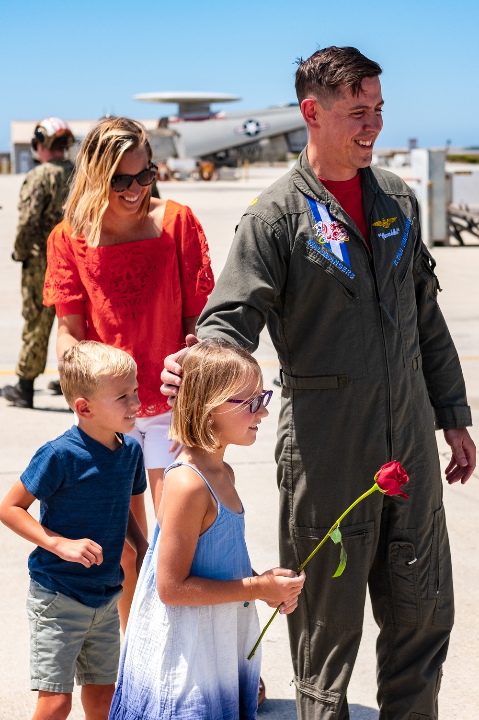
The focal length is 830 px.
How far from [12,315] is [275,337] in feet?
29.9

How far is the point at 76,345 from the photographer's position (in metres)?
2.38

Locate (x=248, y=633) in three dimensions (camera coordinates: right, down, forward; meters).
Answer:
(0.02, 0.64, 1.94)

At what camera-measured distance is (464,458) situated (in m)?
2.63

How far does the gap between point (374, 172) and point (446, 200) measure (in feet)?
49.5

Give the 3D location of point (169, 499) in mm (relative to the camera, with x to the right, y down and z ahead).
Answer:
(-155, 309, 1840)

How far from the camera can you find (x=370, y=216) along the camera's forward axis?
7.79 feet

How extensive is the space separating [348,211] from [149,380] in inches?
37.0

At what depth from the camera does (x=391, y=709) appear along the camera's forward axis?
247cm

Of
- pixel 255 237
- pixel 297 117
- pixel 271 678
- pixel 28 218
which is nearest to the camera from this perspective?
pixel 255 237

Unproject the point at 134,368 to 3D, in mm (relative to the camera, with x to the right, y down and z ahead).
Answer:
(-297, 24, 2340)

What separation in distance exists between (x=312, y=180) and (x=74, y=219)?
0.95m

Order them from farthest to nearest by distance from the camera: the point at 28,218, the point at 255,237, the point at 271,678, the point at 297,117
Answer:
1. the point at 297,117
2. the point at 28,218
3. the point at 271,678
4. the point at 255,237

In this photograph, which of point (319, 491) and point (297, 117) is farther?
point (297, 117)

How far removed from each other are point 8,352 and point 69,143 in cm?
331

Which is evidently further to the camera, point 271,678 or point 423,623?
point 271,678

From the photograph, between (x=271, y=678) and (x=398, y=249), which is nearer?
(x=398, y=249)

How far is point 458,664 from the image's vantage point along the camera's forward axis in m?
3.27

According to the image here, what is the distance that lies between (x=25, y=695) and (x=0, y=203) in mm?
29228

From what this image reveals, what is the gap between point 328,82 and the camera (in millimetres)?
2258

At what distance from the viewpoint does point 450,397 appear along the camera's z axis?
8.63 feet

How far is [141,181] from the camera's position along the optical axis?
2811 millimetres

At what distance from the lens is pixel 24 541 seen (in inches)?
172
